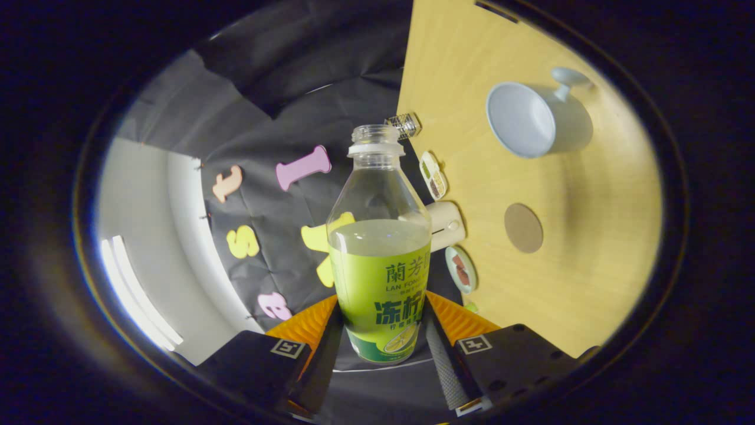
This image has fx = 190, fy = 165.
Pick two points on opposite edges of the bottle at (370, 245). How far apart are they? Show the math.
Physical size ≈ 5.3 cm
Edges: (329, 251), (430, 237)
Apparent size = √((430 − 329)² + (251 − 237)²) = 102 px
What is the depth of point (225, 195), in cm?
84.7
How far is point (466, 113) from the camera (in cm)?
31.8
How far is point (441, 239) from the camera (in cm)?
50.7
